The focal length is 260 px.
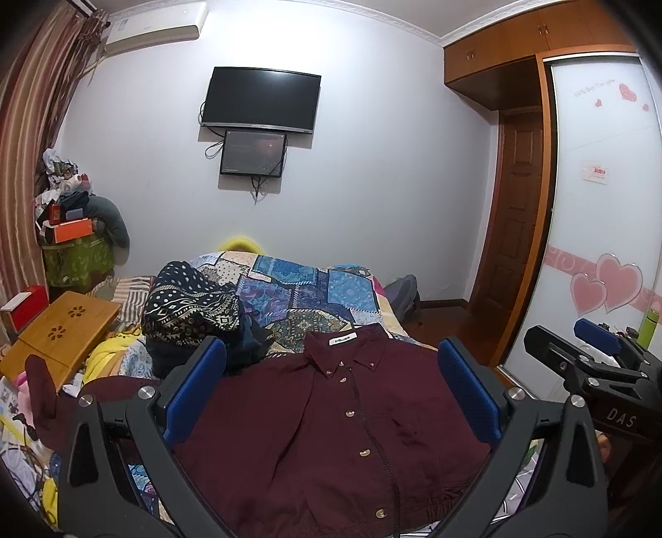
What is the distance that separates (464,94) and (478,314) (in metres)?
2.090

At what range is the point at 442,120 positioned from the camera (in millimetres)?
1725

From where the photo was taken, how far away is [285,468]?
0.715 ft

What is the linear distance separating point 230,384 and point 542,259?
1464 mm

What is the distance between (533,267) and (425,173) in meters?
1.144

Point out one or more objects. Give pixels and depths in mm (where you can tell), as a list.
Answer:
- patchwork quilt [298, 290]: 902 mm
- low wooden lap table [62, 335]
- maroon button-front jacket [331, 417]: 326 mm

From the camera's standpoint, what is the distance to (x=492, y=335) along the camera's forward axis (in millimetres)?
1812

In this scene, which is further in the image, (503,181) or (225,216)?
(503,181)

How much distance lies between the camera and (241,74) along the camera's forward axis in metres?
1.213

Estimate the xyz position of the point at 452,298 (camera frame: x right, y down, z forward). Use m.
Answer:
(1.192, 0.294, 2.322)

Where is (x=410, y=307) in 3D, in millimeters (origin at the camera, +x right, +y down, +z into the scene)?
(587, 293, 1835)

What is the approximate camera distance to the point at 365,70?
145.0 cm

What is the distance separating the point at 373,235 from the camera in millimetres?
1874

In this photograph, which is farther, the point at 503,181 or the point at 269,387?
the point at 503,181

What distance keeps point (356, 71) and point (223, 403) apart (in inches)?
79.03

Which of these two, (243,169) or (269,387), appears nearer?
(269,387)

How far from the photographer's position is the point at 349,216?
5.824 feet

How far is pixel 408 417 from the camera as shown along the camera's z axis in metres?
0.305
